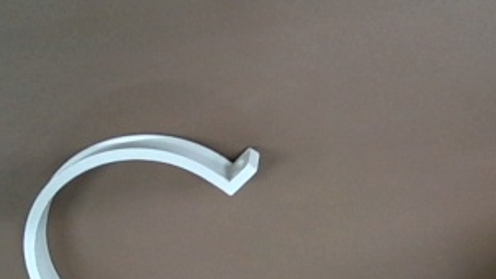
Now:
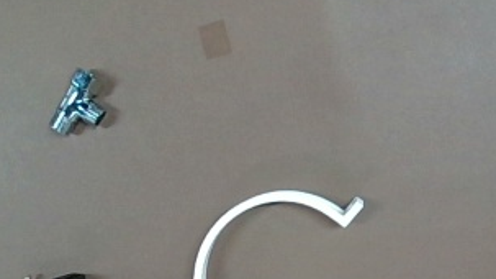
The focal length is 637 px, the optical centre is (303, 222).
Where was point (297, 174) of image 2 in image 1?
[164, 110]
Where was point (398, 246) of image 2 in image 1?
[304, 209]
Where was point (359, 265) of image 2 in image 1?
[251, 229]
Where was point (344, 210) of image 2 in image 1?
[233, 170]
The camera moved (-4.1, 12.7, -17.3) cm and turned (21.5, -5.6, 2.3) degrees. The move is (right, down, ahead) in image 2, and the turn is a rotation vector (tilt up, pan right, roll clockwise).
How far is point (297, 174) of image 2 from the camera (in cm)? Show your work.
In image 1: (164, 110)
Lens distortion: small
With the camera's turn undone = (164, 110) rotated by (-21.5, 5.6, -2.3) degrees = (229, 356)
Shift in y = 356 - 174 = 182 px
Pixels from centre = 356 - 222 = 134 px
Depth = (focal length × move down - pixels from centre × move ahead) / shift = (637 × 12.7 - 134 × (-17.3)) / 182 = (8089.9 - (-2318.2)) / 182 = 10408.1 / 182 = 57.2 cm
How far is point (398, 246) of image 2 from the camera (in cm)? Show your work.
In image 1: (304, 209)
Lens distortion: small
With the camera's turn undone = (304, 209) rotated by (-21.5, 5.6, -2.3) degrees = (374, 457)
Shift in y = 457 - 246 = 211 px
Pixels from centre = 457 - 222 = 235 px
Depth = (focal length × move down - pixels from centre × move ahead) / shift = (637 × 12.7 - 235 × (-17.3)) / 211 = (8089.9 - (-4065.5)) / 211 = 12155.4 / 211 = 57.6 cm
